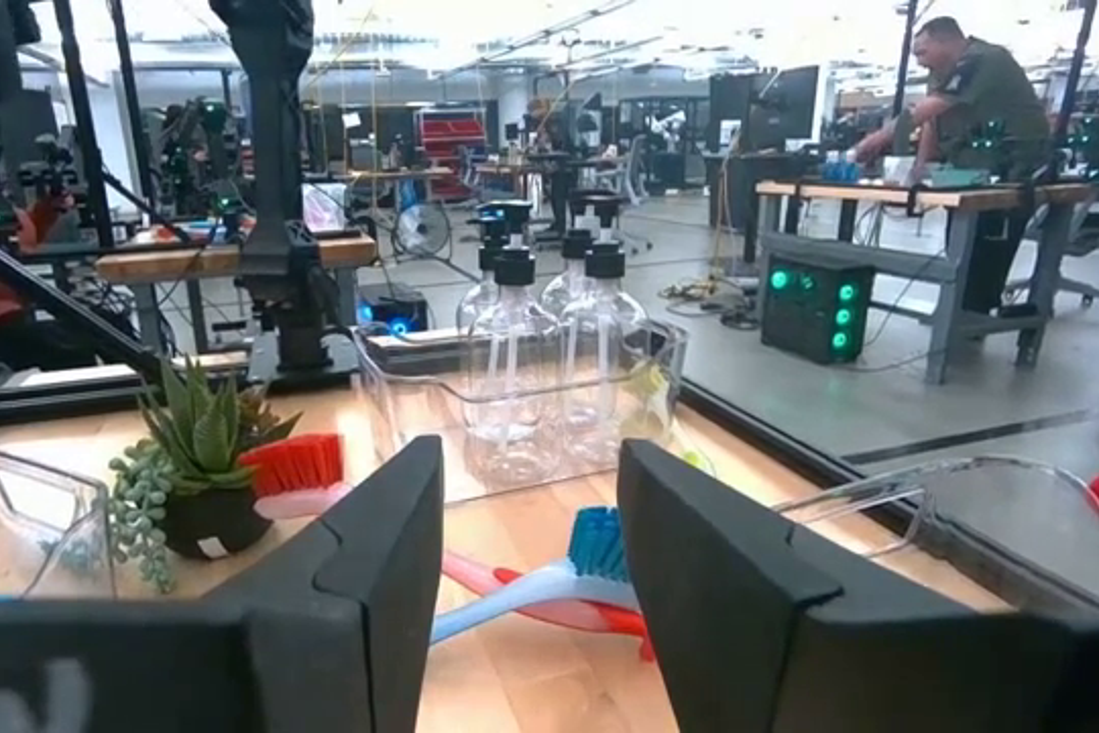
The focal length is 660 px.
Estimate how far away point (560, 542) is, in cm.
44.7
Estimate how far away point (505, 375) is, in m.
0.503
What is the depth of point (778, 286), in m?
3.549
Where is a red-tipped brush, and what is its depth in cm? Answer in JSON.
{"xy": [298, 487], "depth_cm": 39.4}
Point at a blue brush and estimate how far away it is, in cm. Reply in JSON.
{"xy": [587, 577], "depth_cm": 33.6}
